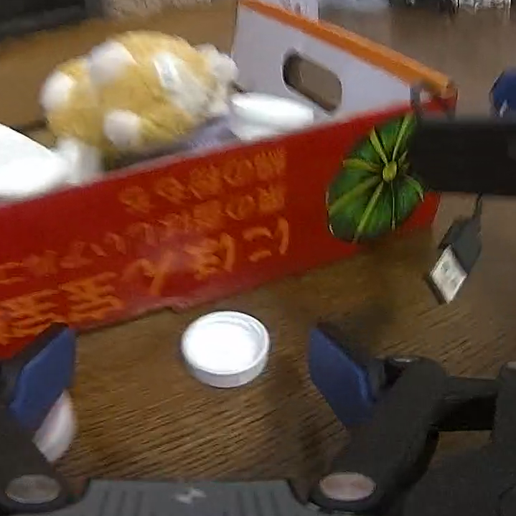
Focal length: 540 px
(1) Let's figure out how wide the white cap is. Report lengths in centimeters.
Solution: 3 cm
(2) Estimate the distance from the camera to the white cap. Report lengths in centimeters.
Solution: About 18 cm.
